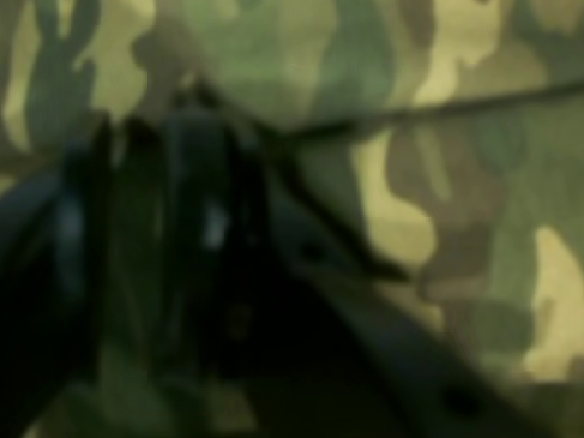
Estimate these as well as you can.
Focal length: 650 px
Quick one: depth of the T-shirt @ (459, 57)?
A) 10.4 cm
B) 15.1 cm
B

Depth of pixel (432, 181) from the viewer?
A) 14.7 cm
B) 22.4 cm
A

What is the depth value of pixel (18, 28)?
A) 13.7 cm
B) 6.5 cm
A

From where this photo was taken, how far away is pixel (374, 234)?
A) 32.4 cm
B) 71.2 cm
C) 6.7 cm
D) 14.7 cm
D

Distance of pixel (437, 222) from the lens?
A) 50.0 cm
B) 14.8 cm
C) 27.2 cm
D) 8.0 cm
B

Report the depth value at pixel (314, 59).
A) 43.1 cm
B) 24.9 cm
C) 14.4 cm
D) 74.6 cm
C

